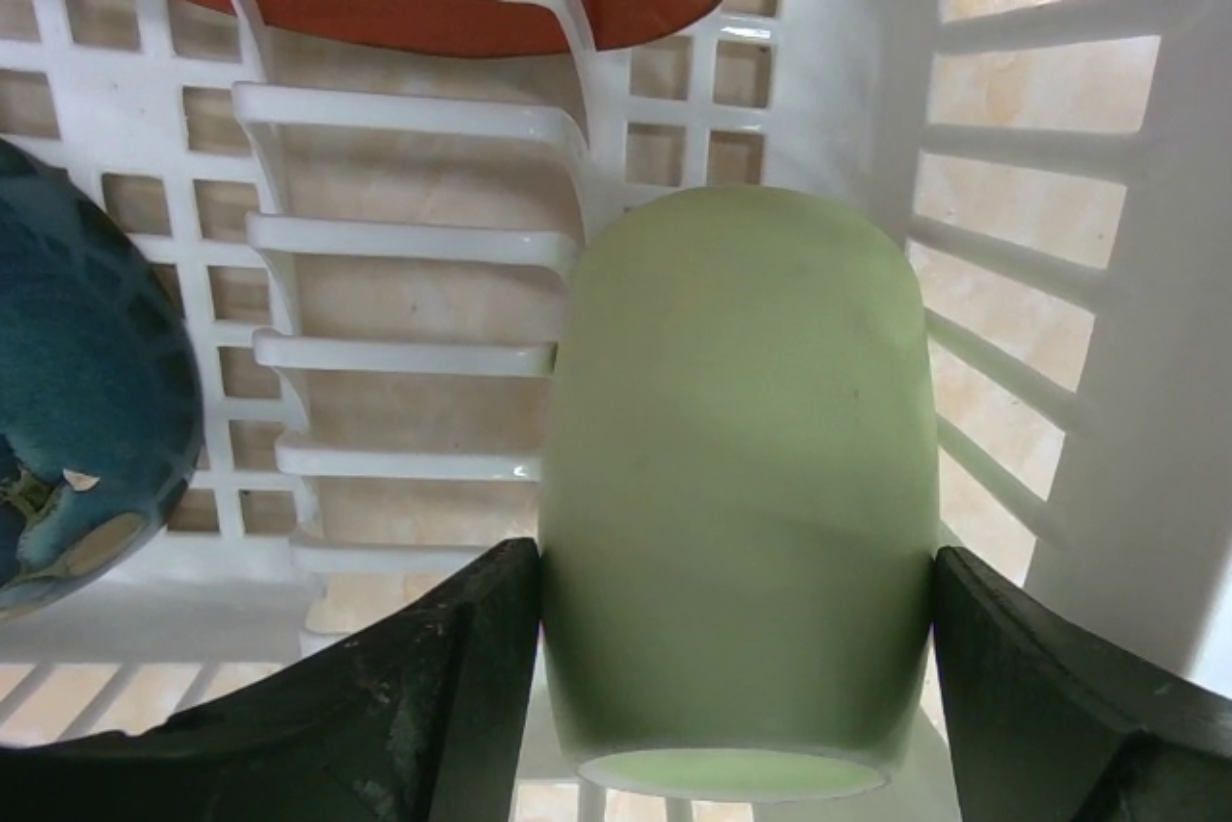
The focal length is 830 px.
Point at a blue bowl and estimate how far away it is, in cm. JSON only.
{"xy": [54, 399], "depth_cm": 16.8}
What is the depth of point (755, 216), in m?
0.143
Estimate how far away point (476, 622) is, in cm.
10.8
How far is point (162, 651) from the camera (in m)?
0.219
